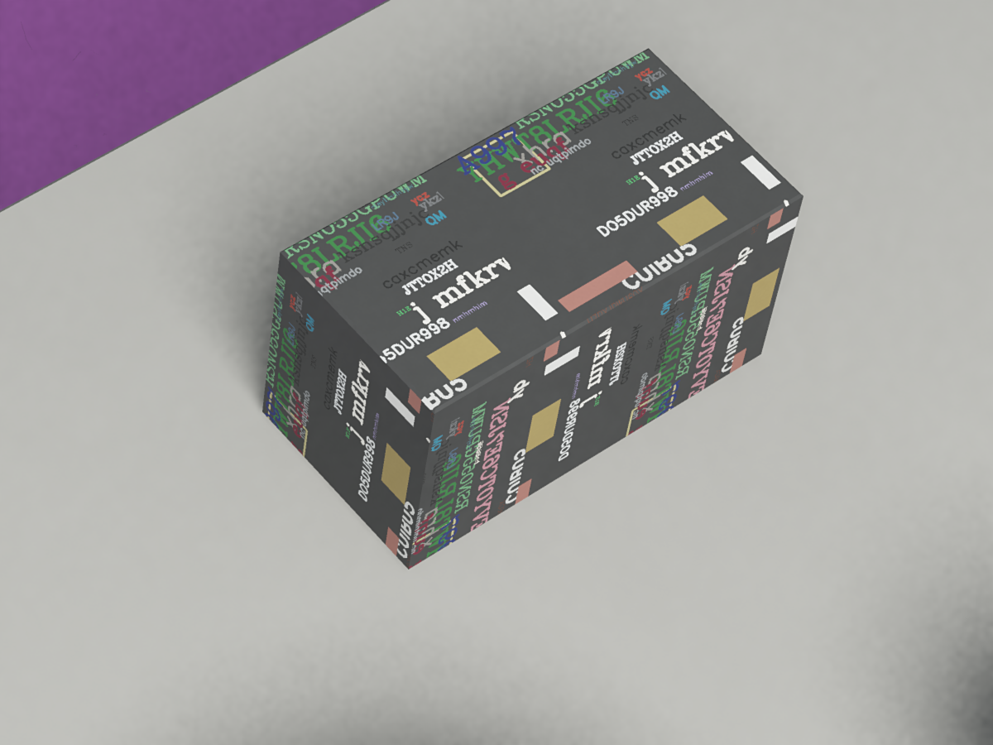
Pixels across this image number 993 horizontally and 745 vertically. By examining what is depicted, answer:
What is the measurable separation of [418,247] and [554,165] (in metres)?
0.048

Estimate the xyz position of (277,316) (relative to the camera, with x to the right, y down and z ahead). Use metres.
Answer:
(-0.058, -0.015, 1.064)

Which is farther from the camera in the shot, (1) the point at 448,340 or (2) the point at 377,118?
(2) the point at 377,118

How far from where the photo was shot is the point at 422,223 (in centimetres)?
105.5

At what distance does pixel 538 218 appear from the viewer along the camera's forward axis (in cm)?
106.1

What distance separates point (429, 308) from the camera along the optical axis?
1.038 m

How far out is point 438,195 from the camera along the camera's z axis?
3.484ft

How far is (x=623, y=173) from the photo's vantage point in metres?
1.074

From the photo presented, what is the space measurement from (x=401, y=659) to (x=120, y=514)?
0.086 meters

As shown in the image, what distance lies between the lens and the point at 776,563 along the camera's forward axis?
42.88 inches

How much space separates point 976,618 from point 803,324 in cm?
10.7

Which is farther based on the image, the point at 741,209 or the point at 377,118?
the point at 377,118

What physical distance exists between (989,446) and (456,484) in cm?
16.2

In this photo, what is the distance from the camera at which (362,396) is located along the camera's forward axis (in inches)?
41.20

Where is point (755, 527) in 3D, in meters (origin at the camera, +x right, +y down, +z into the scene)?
(0.071, 0.042, 1.096)

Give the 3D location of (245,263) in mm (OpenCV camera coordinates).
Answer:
(-71, -31, 1132)

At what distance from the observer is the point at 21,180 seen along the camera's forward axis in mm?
2019

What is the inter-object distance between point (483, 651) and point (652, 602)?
4.9cm

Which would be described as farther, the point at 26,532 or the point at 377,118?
the point at 377,118

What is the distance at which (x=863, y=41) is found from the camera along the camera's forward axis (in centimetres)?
121.1

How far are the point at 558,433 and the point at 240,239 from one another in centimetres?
12.0
